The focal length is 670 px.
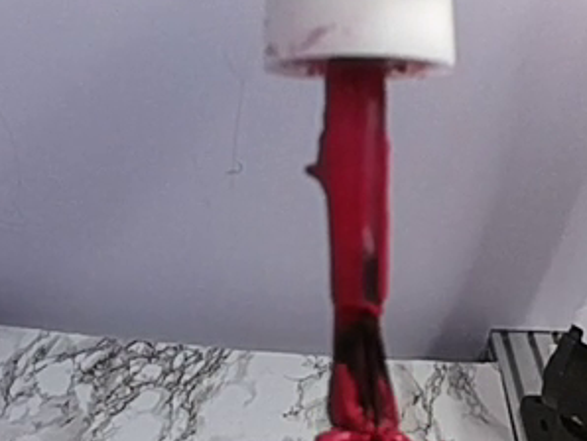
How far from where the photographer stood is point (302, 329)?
0.72m

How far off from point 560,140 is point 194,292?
41.3 centimetres

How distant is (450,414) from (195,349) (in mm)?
265

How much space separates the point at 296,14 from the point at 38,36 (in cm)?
64.1

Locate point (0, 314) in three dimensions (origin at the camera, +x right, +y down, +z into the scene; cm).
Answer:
(-36.2, 11.4, 76.6)

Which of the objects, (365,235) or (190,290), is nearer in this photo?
(365,235)

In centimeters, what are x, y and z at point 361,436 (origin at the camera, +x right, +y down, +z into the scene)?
(0.7, 2.3, 6.9)

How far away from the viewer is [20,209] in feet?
2.30

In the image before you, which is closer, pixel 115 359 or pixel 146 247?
pixel 115 359

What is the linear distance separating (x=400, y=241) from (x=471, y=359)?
6.77 inches

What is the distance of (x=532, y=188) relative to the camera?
0.62 m

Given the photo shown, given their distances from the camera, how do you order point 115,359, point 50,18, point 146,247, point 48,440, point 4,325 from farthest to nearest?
point 4,325 > point 146,247 > point 115,359 > point 50,18 > point 48,440

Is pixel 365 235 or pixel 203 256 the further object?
pixel 203 256

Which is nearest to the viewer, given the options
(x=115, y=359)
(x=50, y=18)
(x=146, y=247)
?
(x=50, y=18)

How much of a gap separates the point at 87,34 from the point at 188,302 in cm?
30.4

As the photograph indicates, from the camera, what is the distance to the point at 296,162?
2.113 feet

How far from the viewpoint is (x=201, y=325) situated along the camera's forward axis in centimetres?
73.6

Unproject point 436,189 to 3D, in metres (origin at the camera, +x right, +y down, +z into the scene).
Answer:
(0.139, -0.030, 0.638)

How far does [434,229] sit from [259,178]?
0.18 metres

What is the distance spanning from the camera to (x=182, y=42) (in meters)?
0.60

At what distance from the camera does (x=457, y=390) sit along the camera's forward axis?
0.61m

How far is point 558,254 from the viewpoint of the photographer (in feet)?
2.14

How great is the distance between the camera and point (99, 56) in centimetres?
61.8
